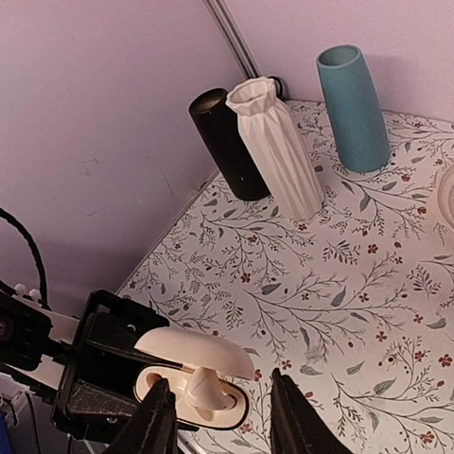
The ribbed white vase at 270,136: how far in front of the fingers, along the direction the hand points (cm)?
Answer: 35.8
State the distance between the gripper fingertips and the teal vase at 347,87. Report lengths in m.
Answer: 0.439
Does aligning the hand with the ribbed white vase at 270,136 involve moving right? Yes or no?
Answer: yes
